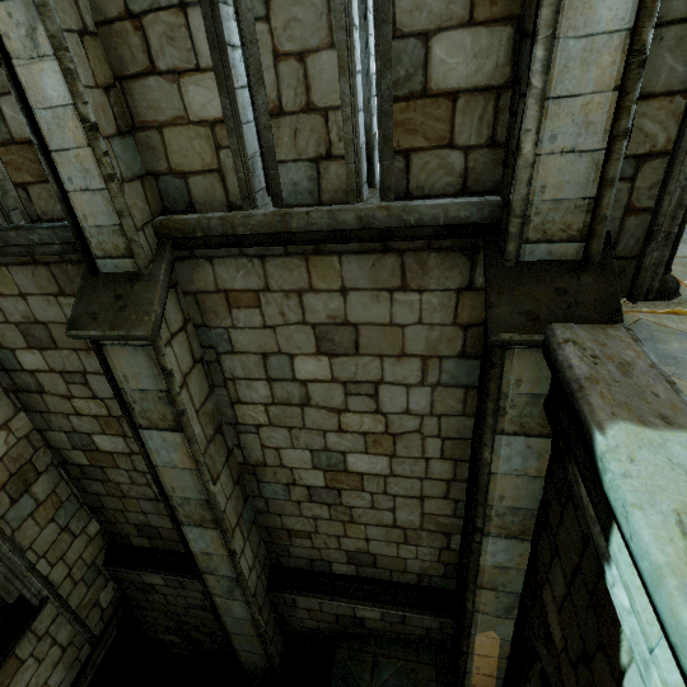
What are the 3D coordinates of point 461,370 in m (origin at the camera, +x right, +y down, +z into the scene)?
(1.19, 0.28, 4.18)

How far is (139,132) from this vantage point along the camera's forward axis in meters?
3.43

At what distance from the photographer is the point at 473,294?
3.72 meters

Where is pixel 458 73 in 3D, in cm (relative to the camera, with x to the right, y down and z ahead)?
(80, -190, 289)

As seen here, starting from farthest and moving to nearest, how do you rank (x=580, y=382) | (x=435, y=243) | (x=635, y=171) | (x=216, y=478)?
(x=216, y=478) → (x=435, y=243) → (x=635, y=171) → (x=580, y=382)

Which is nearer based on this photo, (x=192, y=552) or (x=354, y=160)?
(x=354, y=160)

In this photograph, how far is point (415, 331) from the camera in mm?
4012

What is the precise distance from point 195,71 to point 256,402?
3.34m

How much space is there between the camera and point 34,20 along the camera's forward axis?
274cm

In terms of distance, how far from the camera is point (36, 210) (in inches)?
157

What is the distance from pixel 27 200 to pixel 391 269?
145 inches

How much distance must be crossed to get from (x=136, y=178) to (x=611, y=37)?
3.53 meters

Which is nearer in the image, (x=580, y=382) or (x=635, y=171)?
(x=580, y=382)

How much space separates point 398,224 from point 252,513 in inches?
192

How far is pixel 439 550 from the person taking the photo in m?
5.91

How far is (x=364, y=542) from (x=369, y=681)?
2.37 meters

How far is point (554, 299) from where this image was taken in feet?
9.84

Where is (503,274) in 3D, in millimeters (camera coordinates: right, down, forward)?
(1199, -523, 3120)

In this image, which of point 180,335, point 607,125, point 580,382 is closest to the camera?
point 580,382

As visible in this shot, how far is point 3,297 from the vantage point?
4.63 metres

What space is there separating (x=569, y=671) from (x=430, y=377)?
2.51m

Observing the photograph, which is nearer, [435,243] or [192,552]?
[435,243]

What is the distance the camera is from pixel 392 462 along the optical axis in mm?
5063
